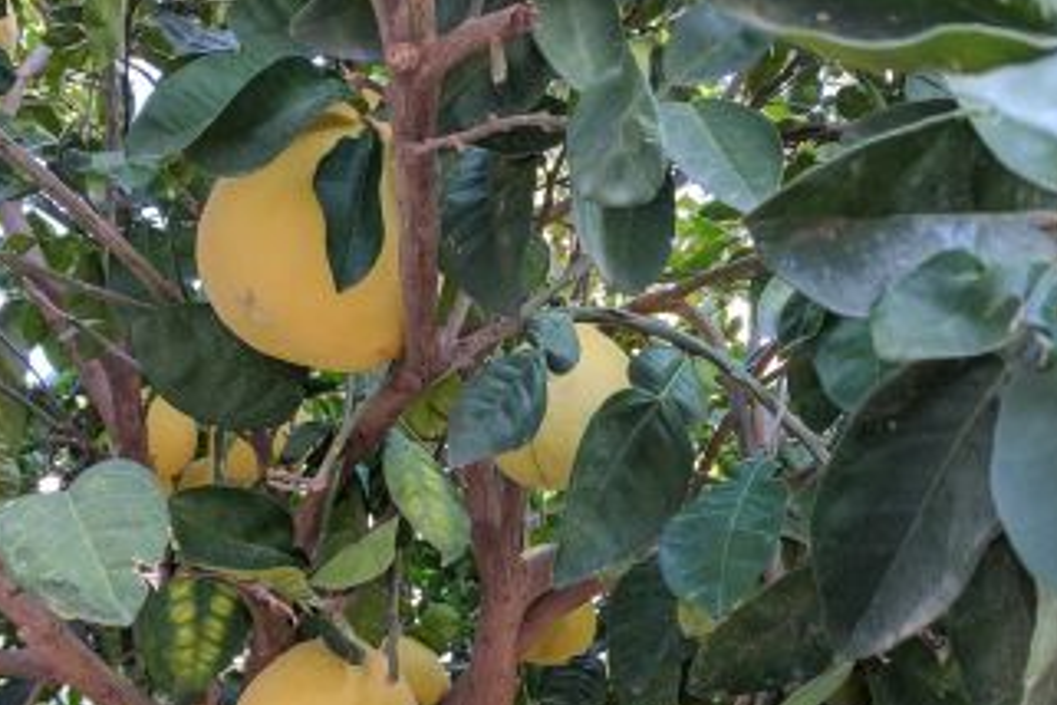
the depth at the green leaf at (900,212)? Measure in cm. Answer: 82.1 cm
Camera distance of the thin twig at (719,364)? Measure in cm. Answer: 122.8 cm
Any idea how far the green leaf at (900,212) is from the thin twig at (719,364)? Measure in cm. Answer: 40.8 cm
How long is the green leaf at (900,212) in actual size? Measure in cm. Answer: 11.0 cm
